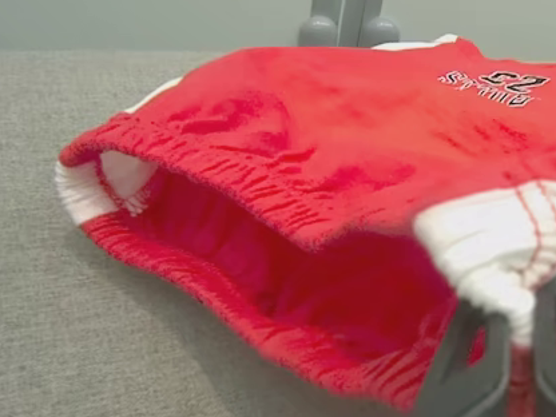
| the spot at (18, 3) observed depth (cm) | 64 |
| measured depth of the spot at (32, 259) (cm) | 24 |
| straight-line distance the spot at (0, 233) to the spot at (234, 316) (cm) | 9 |
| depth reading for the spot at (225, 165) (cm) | 21 |
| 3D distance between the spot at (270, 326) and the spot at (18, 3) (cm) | 53 |
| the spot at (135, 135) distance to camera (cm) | 23 |
